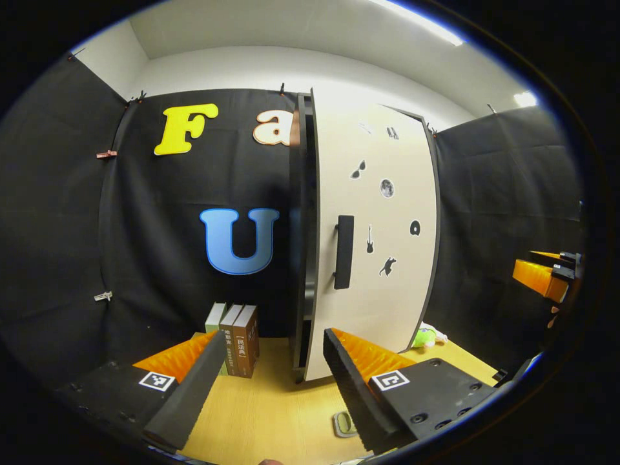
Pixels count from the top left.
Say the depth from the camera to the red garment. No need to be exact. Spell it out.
No red garment visible
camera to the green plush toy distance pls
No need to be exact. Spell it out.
Sixty-five centimetres
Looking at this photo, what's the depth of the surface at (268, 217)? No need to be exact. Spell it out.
Eighty-seven centimetres
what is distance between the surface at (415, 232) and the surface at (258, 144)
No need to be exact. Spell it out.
Seventy-six centimetres
